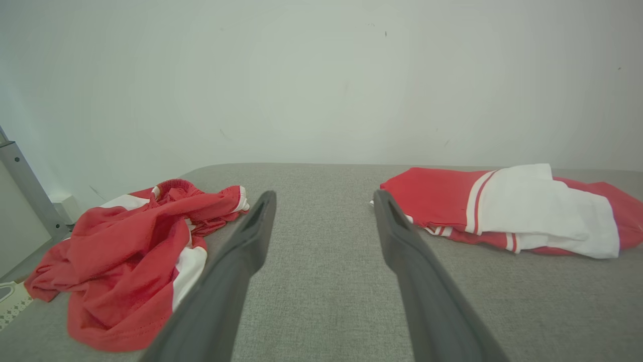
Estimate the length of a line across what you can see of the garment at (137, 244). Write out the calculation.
Actual size ≈ 24.2 cm
Opposite edges: (70, 335), (185, 180)
Apparent size = √((185 - 70)² + (335 - 180)²) = 193 px
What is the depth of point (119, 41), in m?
0.547
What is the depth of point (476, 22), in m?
0.507
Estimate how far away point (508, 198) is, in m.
0.292
